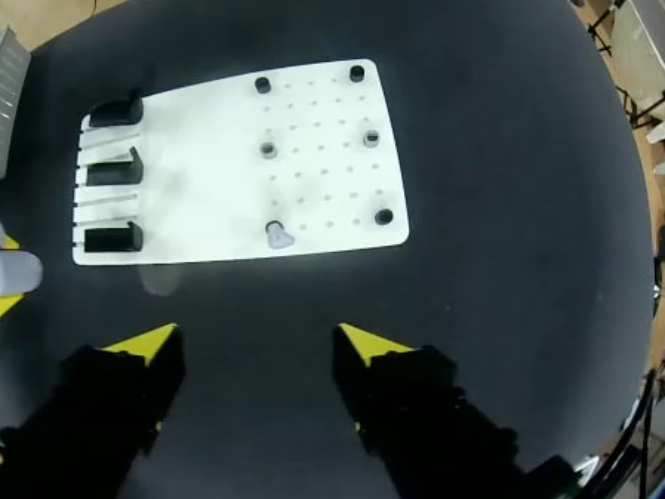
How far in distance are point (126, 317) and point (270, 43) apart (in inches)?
11.23

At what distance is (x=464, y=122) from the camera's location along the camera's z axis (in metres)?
0.240

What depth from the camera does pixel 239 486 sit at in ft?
0.745

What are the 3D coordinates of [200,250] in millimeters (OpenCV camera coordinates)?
(-101, 2, 228)

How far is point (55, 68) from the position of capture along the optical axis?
23.3 centimetres

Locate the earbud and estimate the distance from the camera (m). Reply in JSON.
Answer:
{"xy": [279, 233], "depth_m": 0.199}

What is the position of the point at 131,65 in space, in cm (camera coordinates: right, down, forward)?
(-20.5, -19.3, 23.7)

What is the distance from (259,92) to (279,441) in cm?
29.7

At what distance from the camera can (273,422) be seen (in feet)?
0.756

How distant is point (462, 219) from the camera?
0.238 m

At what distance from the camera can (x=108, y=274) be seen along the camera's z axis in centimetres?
23.0

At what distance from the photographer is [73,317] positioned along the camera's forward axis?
0.227 metres

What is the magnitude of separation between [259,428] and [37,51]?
581 mm

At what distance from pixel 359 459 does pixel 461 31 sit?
1.352 ft

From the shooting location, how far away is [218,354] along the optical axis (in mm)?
231
